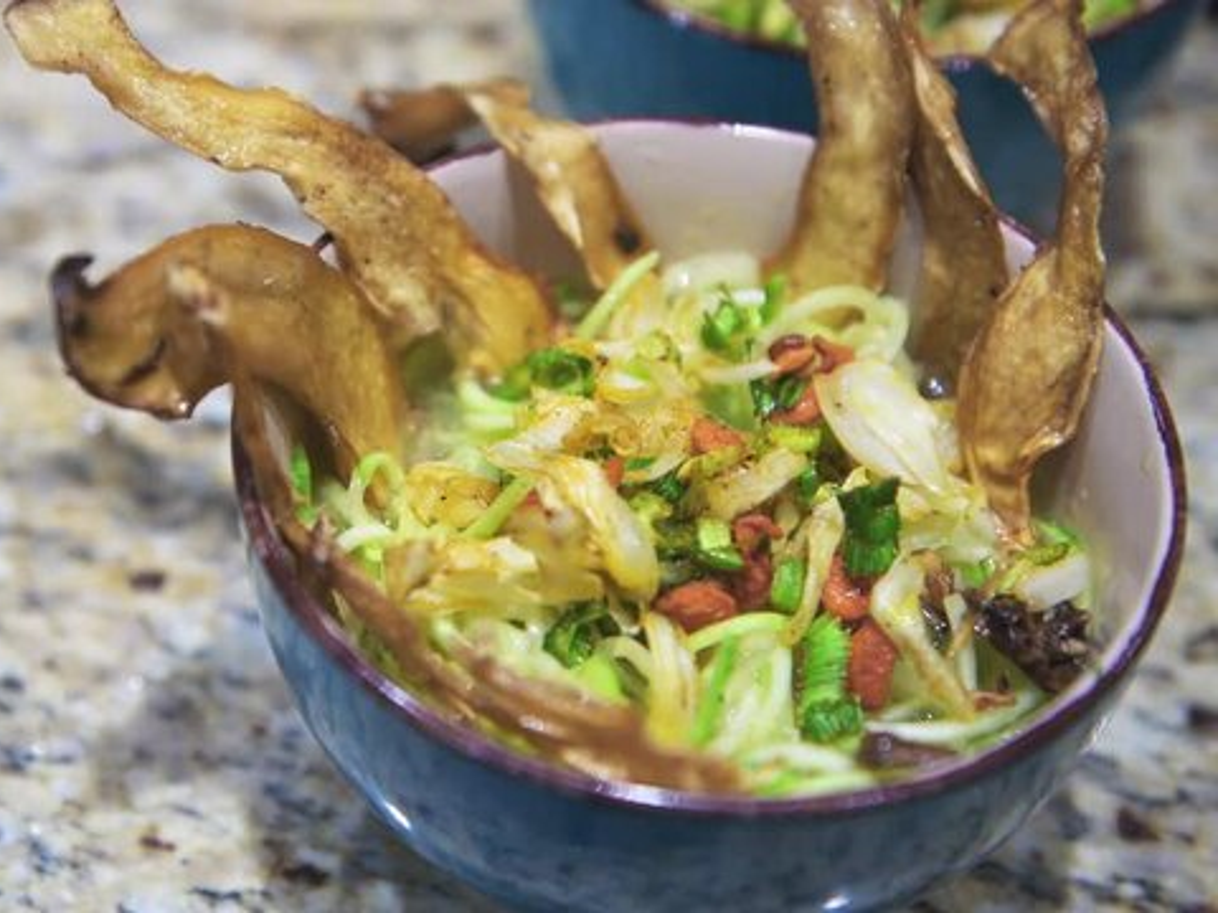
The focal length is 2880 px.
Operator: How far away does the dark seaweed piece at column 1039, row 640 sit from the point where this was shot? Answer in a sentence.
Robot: I'd say 439 millimeters.
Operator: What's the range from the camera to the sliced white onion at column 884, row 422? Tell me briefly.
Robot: Estimated at 468 millimeters.
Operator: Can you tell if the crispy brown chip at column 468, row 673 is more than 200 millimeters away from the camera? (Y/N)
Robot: Y
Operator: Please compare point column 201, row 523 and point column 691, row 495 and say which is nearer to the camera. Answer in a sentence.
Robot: The nearer one is point column 691, row 495.
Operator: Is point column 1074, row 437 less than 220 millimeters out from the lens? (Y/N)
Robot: N
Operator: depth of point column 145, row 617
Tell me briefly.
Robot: 553 millimeters.
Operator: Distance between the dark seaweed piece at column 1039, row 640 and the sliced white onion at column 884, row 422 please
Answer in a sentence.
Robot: They're about 48 millimeters apart.
